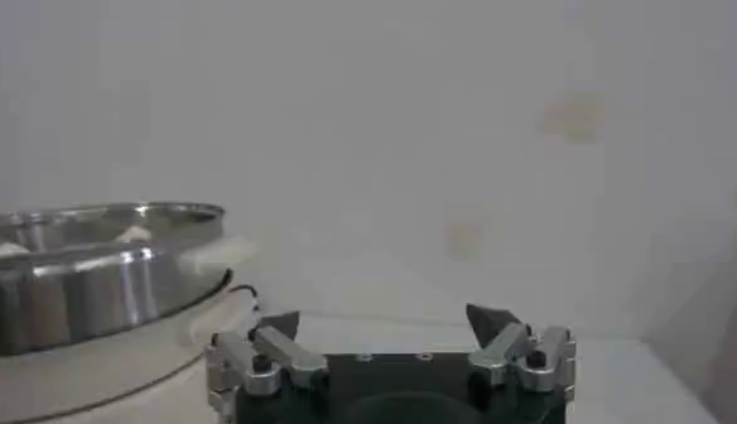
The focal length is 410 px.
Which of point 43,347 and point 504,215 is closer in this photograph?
point 43,347

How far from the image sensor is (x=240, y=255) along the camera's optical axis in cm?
39.6

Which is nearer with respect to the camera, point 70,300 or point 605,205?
point 70,300

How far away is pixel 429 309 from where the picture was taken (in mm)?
664

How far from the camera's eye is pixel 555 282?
61.1 cm

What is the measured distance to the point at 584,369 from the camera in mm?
528

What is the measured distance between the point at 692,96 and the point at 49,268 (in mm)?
718

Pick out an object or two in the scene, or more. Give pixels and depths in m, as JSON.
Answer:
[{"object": "pot", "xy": [73, 275], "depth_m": 0.305}]

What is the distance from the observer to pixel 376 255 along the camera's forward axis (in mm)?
668

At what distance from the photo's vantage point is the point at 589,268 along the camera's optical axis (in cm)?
59.6

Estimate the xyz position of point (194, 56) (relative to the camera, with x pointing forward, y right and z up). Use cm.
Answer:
(68.4, -29.0, 26.0)

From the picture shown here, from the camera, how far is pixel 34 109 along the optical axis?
78.0cm

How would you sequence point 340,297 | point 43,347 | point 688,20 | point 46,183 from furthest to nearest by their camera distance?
1. point 46,183
2. point 340,297
3. point 688,20
4. point 43,347

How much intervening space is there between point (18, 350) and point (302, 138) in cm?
45.3

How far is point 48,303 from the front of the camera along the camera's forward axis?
30.0cm

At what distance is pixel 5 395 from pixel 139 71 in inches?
22.62

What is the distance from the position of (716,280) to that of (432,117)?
1.483 feet

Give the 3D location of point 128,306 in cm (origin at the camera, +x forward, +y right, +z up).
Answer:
(33.0, -19.6, -7.7)
